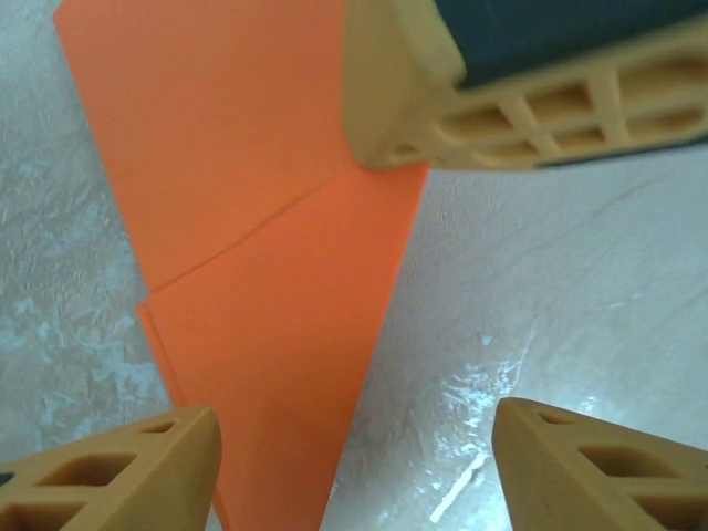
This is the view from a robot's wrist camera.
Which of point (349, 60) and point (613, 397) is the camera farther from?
point (613, 397)
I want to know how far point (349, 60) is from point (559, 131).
38 millimeters
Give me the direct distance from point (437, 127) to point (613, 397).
127 millimeters
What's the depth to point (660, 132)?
69 millimeters
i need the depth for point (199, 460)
83 millimeters
